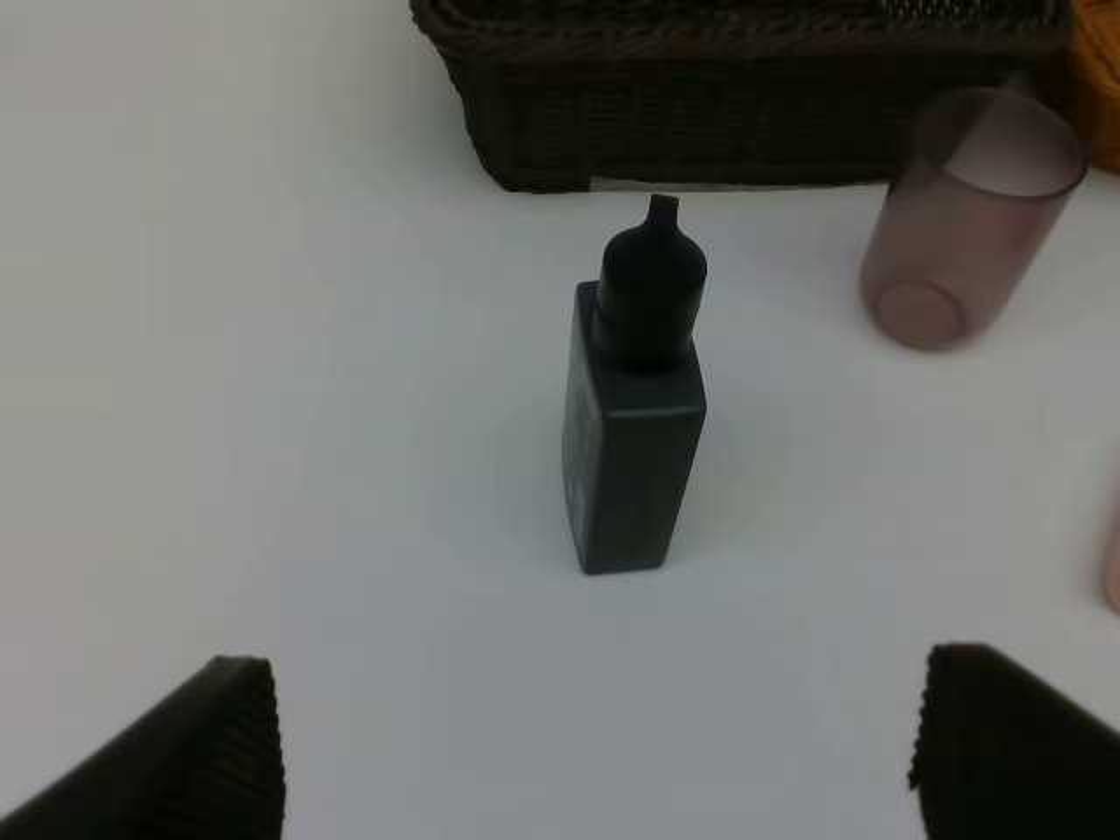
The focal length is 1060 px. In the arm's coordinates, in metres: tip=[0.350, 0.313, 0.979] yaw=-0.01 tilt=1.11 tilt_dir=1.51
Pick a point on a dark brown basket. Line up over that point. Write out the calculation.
Dark brown basket: at (735, 105)
Going straight down, the gripper lands: below the image
Error right in the image ≈ 0.095 m
Error up in the image ≈ 0.377 m
Image right, in the arm's axes = (cos(yaw), sin(yaw)) = (cos(-0.01), sin(-0.01)) = (1.000, -0.010)
Image up, in the arm's axes = (-sin(yaw), cos(yaw)) = (0.010, 1.000)
Move = error right × image right + error up × image up = 0.095 × (1.000, -0.010) + 0.377 × (0.010, 1.000) = (0.099, 0.376) m
New position = tip + move = (0.350, 0.313) + (0.099, 0.376) = (0.449, 0.689) m
Distance to move = √(0.099² + 0.376²) = 0.389 m
Lined up before the move (within 0.02 m)? 0.389 ≥ 0.02, so no
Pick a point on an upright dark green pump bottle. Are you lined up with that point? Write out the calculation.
Upright dark green pump bottle: at (634, 412)
Going straight down, the gripper lands: below the image
Error right in the image ≈ 0.032 m
Error up in the image ≈ 0.159 m
Image right, in the arm's axes = (cos(yaw), sin(yaw)) = (cos(-0.01), sin(-0.01)) = (1.000, -0.010)
Image up, in the arm's axes = (-sin(yaw), cos(yaw)) = (0.010, 1.000)
Move = error right × image right + error up × image up = 0.032 × (1.000, -0.010) + 0.159 × (0.010, 1.000) = (0.034, 0.159) m
New position = tip + move = (0.350, 0.313) + (0.034, 0.159) = (0.384, 0.472) m
Distance to move = √(0.034² + 0.159²) = 0.163 m
Lined up (within 0.02 m)? 0.163 ≥ 0.02, so no
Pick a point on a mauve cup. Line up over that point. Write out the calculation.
Mauve cup: at (966, 217)
Going straight down, the gripper lands: below the image
Error right in the image ≈ 0.173 m
Error up in the image ≈ 0.281 m
Image right, in the arm's axes = (cos(yaw), sin(yaw)) = (cos(-0.01), sin(-0.01)) = (1.000, -0.010)
Image up, in the arm's axes = (-sin(yaw), cos(yaw)) = (0.010, 1.000)
Move = error right × image right + error up × image up = 0.173 × (1.000, -0.010) + 0.281 × (0.010, 1.000) = (0.176, 0.279) m
New position = tip + move = (0.350, 0.313) + (0.176, 0.279) = (0.526, 0.592) m
Distance to move = √(0.176² + 0.279²) = 0.330 m
Lined up before the move (within 0.02 m)? 0.330 ≥ 0.02, so no
